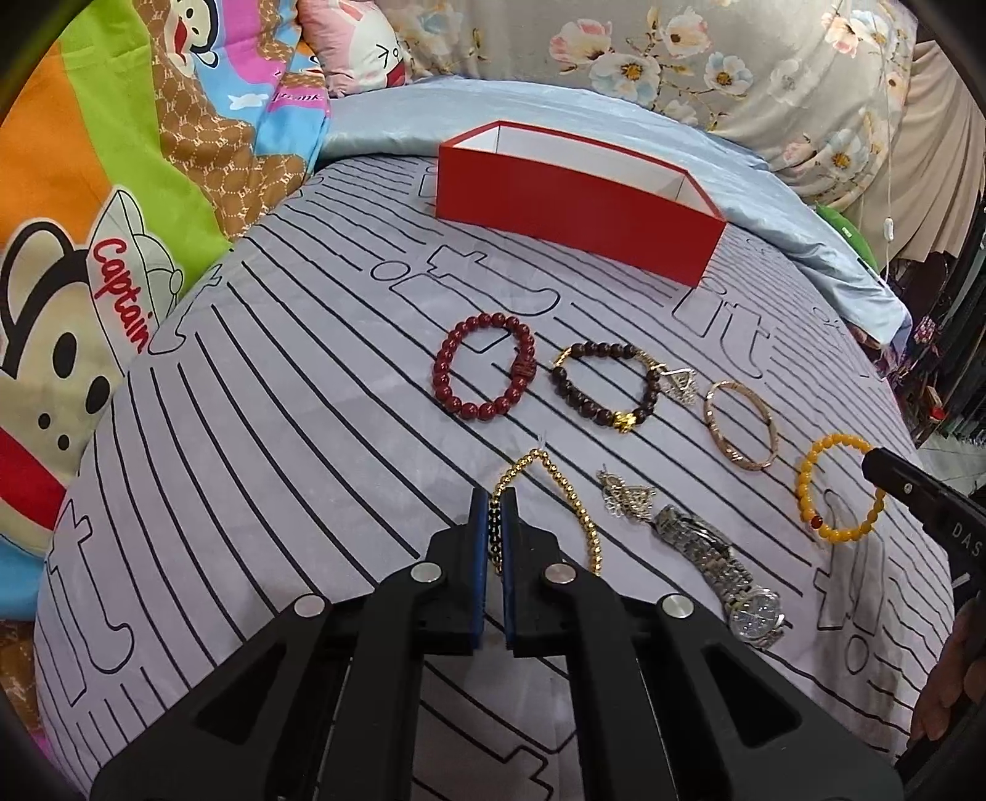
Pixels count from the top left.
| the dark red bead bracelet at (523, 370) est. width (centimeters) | 5.0 |
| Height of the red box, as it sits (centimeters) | 6.4 |
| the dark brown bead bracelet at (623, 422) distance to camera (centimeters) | 17.3 |
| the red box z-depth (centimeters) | 24.0 |
